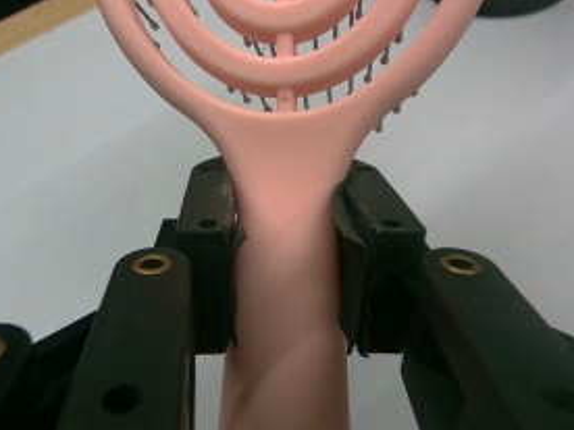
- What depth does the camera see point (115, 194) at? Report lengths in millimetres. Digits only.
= 226
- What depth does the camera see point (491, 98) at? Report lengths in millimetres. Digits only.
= 234
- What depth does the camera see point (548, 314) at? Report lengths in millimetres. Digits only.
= 170
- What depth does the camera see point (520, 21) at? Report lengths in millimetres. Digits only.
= 265
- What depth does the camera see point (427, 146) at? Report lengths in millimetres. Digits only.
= 221
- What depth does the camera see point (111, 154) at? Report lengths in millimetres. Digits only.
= 243
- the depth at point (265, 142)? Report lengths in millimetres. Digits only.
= 86
